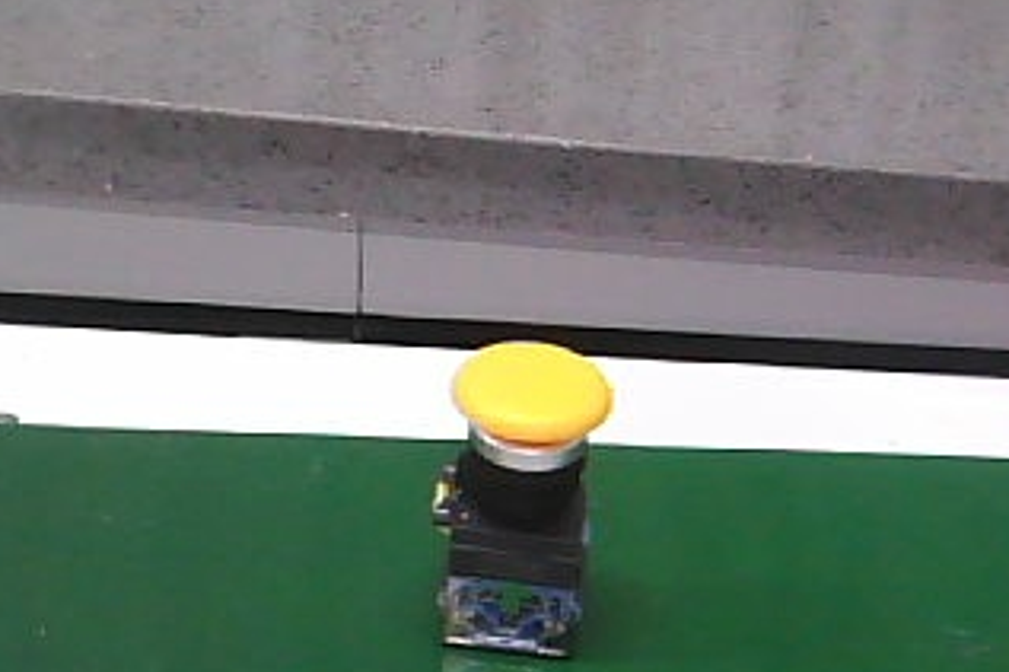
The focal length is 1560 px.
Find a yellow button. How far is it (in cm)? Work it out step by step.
Location: (526, 393)
Endpoints: (453, 383), (608, 405)
Apparent size = √((608 - 453)² + (405 - 383)²) = 157 px
Physical size ≈ 3.7 cm
Distance = focal length · physical size / apparent size = 1560 · 3.7 / 157 = 36.8 cm
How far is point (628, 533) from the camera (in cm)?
44.6
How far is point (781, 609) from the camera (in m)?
0.429
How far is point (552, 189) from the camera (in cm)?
59.4
